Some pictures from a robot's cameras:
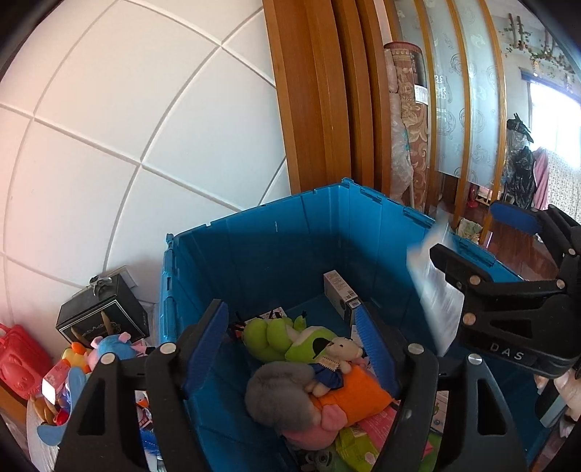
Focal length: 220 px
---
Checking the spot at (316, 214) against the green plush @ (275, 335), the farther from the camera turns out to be the spot at (316, 214).
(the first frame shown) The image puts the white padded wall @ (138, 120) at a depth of 40.9 centimeters.
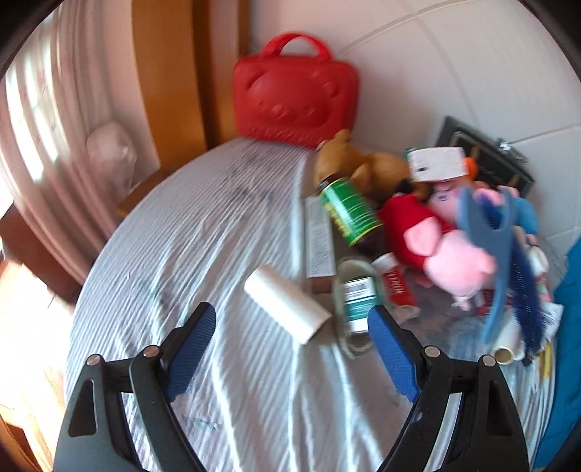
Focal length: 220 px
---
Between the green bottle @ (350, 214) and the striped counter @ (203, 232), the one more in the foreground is the green bottle.
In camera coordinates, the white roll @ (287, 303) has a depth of 21.5 centimeters.
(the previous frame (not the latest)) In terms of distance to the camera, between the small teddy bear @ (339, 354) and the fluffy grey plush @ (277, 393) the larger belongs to the small teddy bear.
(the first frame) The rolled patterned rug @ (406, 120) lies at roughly 80.5 centimeters from the camera.
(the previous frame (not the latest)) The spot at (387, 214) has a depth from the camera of 36.9 centimeters.
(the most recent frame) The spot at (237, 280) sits 27.7 centimeters from the camera.
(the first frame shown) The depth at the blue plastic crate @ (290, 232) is 47.5 centimeters.
